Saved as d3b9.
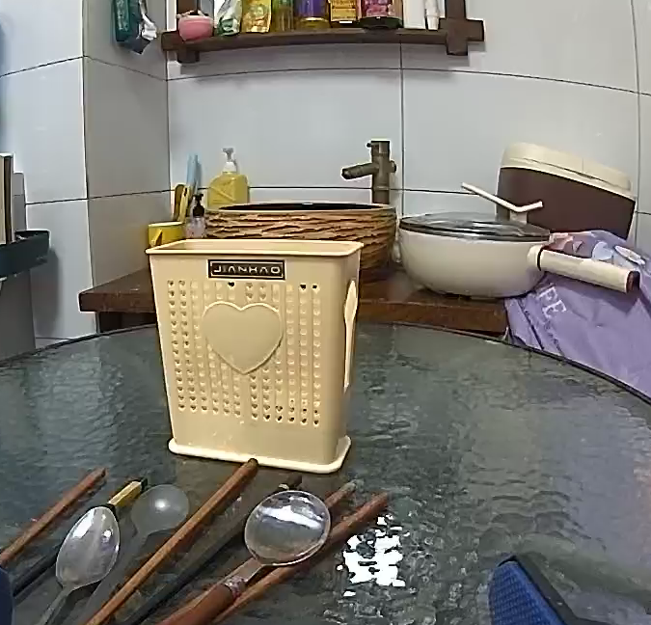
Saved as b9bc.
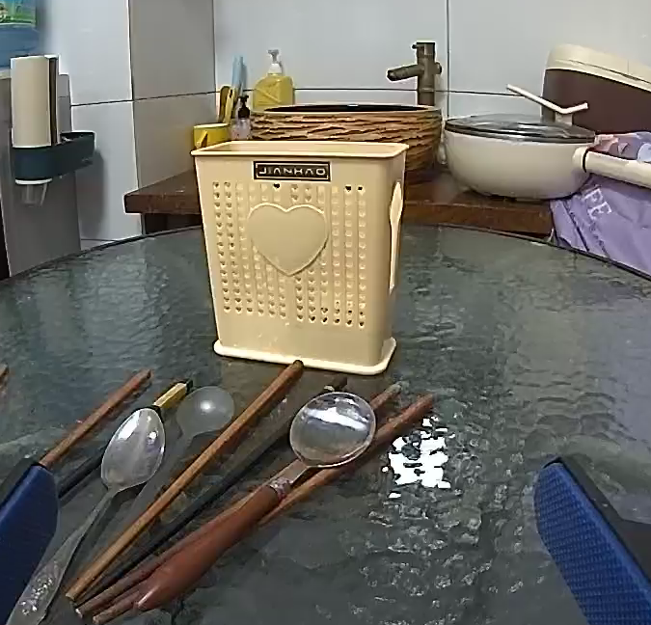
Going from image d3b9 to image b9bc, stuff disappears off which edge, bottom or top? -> Top.
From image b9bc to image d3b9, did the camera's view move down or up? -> Up.
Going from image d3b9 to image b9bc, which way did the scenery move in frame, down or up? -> Up.
